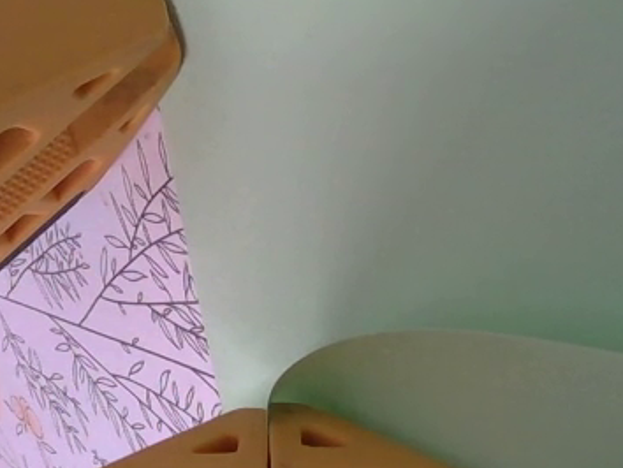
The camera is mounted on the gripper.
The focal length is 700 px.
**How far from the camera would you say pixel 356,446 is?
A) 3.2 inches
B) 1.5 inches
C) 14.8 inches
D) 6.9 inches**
A)

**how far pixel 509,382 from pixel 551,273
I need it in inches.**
0.5 inches

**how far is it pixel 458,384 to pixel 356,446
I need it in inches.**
0.6 inches

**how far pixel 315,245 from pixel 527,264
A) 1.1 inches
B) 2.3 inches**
A)

